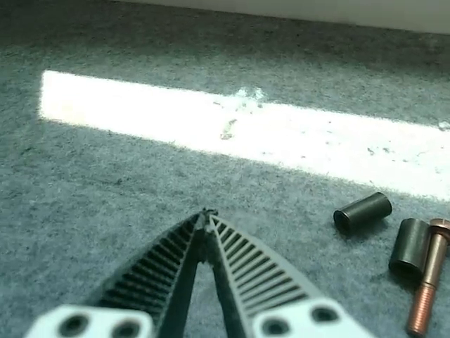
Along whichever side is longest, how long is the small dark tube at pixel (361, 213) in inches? 1.5 inches
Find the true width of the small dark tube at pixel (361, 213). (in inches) 0.7 inches
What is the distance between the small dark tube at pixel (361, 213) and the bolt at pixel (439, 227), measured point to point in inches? 1.8 inches
